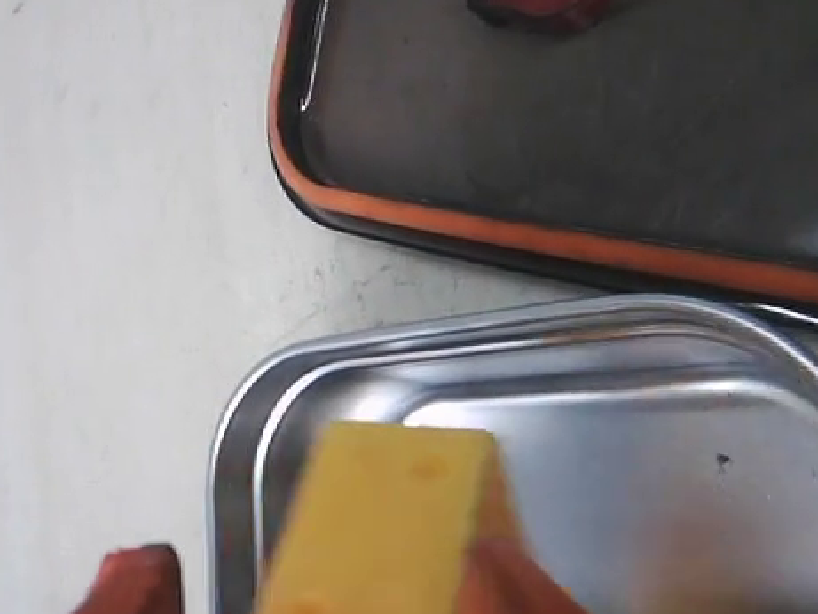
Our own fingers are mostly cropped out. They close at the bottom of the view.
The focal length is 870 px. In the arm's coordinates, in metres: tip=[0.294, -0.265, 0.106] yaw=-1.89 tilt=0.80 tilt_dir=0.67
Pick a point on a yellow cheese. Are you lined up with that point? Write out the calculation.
Yellow cheese: pixel (377, 558)
Going straight down, the gripper lands at: (354, 603)
Error right in the picture: about -0.001 m
Error up in the picture: about 0.006 m
Picture right, in the arm's axes = (cos(yaw), sin(yaw)) = (cos(-1.89), sin(-1.89)) = (-0.314, -0.949)
Picture up, in the arm's axes = (-sin(yaw), cos(yaw)) = (0.949, -0.314)
Move = error right * picture right + error up * picture up = -0.001 * (-0.314, -0.949) + 0.006 * (0.949, -0.314) = (0.006, -0.001) m
Goal = tip + move = (0.294, -0.265) + (0.006, -0.001) = (0.300, -0.266) m
Distance to move = sqrt(0.006^2 + (-0.001)^2) = 0.006 m
Lined up (within 0.02 m)? 0.006 < 0.02, so yes
